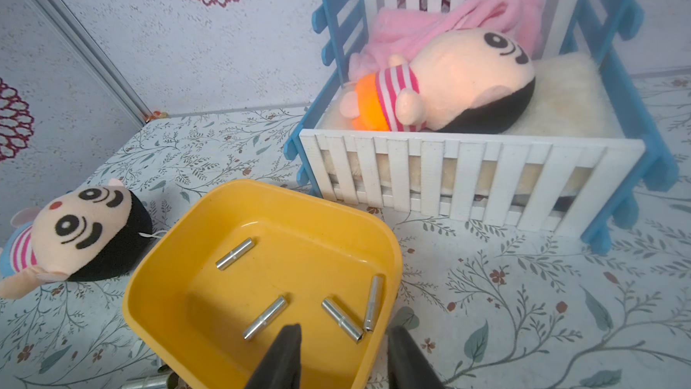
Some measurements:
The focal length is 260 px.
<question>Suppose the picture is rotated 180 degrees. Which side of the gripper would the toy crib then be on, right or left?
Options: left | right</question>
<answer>left</answer>
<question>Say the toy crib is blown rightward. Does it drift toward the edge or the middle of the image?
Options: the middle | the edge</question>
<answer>the edge</answer>
